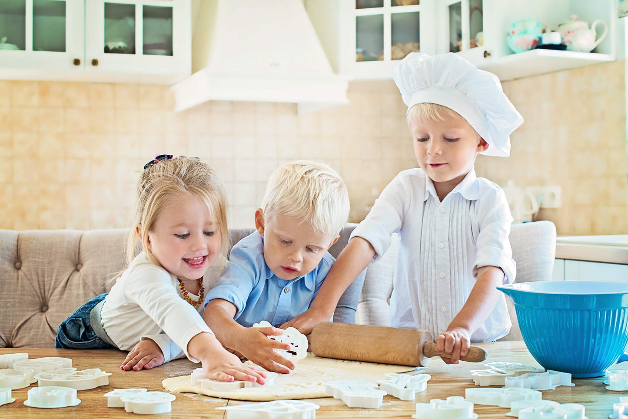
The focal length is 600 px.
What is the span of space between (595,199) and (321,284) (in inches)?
71.8

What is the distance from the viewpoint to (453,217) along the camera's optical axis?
129 centimetres

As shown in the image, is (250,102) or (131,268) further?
(250,102)

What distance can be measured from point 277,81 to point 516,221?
127 centimetres

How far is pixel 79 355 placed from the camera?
100 centimetres

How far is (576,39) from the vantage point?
2.52 m

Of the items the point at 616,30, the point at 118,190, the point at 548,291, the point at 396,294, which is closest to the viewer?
the point at 548,291

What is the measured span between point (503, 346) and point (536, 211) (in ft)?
6.28

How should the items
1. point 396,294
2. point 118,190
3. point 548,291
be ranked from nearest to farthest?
point 548,291 < point 396,294 < point 118,190

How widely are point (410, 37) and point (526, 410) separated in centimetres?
251

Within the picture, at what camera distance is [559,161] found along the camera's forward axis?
276 cm

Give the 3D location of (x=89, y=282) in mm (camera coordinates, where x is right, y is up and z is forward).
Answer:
(-583, -189, 1572)

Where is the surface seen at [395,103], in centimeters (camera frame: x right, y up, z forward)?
(45, 59, 336)

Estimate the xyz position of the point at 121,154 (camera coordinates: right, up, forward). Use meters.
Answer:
(-0.94, 0.27, 2.96)

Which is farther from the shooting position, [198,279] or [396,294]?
[396,294]

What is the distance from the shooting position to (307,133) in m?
3.24

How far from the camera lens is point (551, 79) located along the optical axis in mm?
2777

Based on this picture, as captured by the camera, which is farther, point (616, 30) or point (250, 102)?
point (250, 102)

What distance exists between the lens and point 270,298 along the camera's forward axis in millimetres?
1200

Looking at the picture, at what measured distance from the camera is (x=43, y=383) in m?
0.76

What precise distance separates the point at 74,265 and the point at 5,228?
1564mm

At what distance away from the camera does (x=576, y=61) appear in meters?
2.54

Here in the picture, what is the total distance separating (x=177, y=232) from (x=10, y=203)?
2.15 meters
